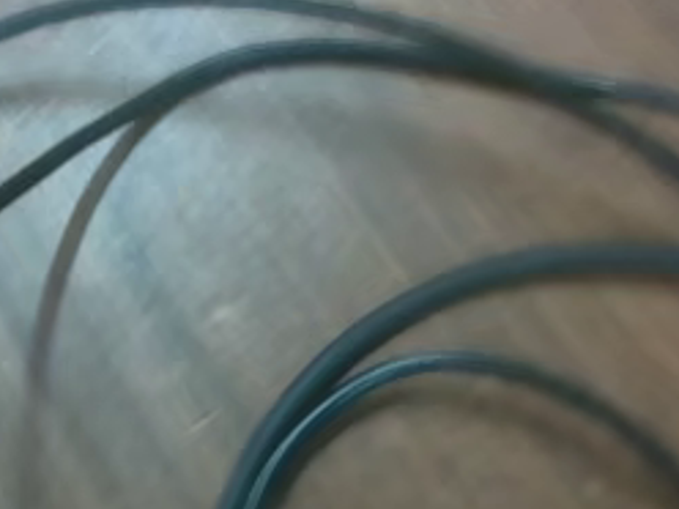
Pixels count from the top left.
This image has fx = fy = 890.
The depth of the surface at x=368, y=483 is 14.4 cm.
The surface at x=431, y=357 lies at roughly 15.3 cm from the camera.
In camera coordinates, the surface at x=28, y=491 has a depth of 13.6 cm.
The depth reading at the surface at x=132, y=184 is 16.0 cm.
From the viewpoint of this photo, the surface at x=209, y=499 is 13.9 cm away.
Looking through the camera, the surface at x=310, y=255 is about 15.8 cm away.
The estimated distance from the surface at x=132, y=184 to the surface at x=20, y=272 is 2.6 cm.
